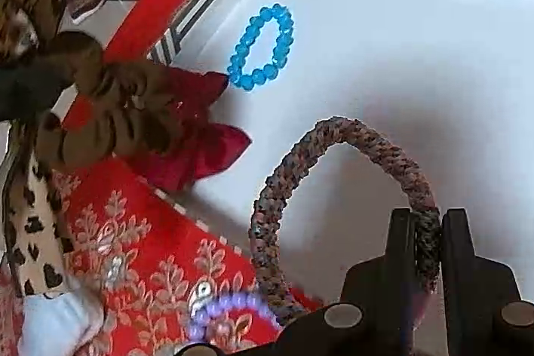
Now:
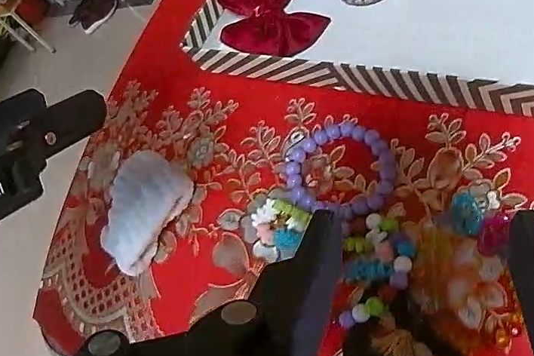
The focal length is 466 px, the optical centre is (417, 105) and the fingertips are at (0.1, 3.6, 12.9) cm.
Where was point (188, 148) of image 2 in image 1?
[101, 263]
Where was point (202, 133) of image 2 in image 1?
[115, 250]
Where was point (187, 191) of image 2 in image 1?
[97, 317]
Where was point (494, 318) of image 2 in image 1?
out of view
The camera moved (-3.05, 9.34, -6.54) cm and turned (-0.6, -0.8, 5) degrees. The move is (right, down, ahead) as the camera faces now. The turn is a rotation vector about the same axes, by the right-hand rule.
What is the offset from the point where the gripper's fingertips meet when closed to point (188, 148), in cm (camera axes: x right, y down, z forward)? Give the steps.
Match in image 1: (101, 263)
Lens distortion: too large to triangulate
Estimated depth ~ 32.5 cm
Right of the camera ~ -17.6 cm
Down from the camera ~ 3.3 cm
From the fingertips = (right, down, depth) - fingertips = (-17.6, 3.3, 32.5) - (0.1, 3.6, 12.9) = (-17.7, -0.3, 19.6) cm
Would the fingertips close on that exact spot? no
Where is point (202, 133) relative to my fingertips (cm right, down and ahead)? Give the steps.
Match in image 1: (115, 250)
Lens distortion: too large to triangulate
Estimated depth ~ 32.8 cm
Right of the camera ~ -16.4 cm
Down from the camera ~ 2.1 cm
From the fingertips = (right, down, depth) - fingertips = (-16.4, 2.1, 32.8) - (0.1, 3.6, 12.9) = (-16.5, -1.5, 19.9) cm
Would the fingertips close on that exact spot? no
